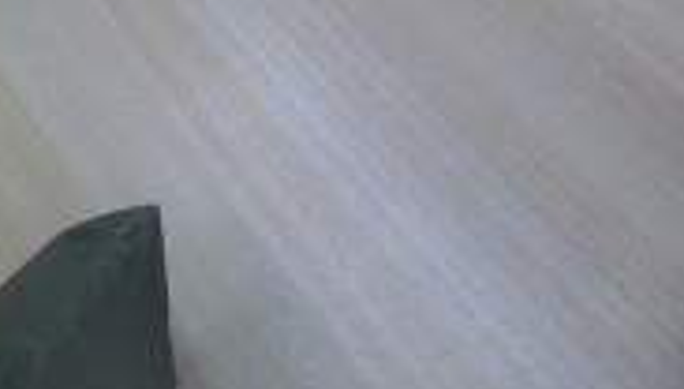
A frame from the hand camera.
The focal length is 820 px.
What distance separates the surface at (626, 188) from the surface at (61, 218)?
About 8.0 centimetres.

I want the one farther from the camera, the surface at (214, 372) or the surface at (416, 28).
The surface at (416, 28).

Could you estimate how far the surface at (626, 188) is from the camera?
About 11.4 centimetres.

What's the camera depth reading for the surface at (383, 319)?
About 10.7 centimetres.

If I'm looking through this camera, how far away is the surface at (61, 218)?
About 11.8 centimetres.

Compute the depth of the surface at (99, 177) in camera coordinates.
About 12.1 centimetres.

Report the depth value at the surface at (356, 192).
About 11.7 centimetres.

